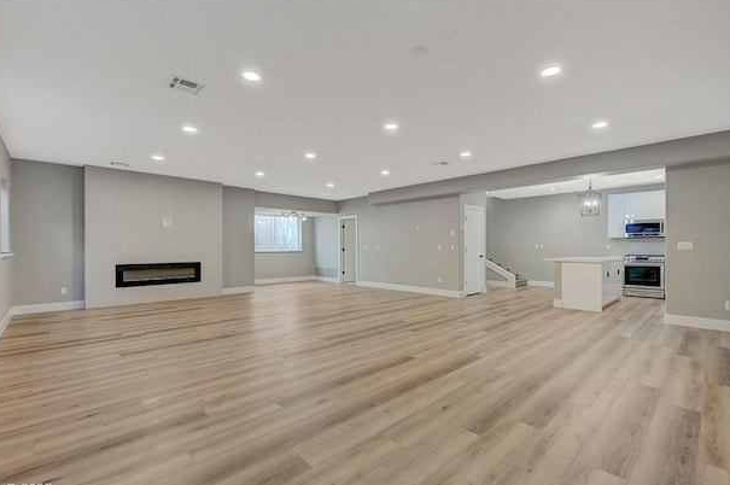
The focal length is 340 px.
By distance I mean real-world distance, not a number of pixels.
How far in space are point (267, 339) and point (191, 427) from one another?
2.12 m

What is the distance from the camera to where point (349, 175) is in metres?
7.25

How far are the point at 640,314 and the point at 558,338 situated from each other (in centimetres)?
285

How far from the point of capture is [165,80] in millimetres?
3113

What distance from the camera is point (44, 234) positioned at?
6.32m

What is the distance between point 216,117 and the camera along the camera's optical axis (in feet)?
13.1

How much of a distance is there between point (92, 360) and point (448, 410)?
3660mm

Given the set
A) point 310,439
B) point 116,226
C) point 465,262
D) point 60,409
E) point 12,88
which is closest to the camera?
point 310,439

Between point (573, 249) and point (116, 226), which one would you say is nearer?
point (116, 226)

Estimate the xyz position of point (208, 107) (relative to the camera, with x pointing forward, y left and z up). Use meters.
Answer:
(3.72, 1.69, 1.45)

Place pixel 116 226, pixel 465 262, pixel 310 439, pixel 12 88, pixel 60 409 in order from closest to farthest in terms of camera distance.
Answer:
1. pixel 310 439
2. pixel 60 409
3. pixel 12 88
4. pixel 116 226
5. pixel 465 262

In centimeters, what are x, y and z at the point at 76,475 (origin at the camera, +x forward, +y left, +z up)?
(178, 151, -122)

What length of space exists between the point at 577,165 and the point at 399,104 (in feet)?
12.6

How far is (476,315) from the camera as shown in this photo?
229 inches

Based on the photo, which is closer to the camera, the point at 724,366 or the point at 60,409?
the point at 60,409

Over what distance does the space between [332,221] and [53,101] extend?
8565mm

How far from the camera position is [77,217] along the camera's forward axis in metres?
6.68

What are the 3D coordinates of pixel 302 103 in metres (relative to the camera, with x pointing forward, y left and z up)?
(3.57, 0.65, 1.45)

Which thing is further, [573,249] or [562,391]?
[573,249]

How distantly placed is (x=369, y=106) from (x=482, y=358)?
9.65ft

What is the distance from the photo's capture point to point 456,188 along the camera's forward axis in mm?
7605

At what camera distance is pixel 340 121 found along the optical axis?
4092mm

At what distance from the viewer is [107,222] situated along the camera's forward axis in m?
6.73
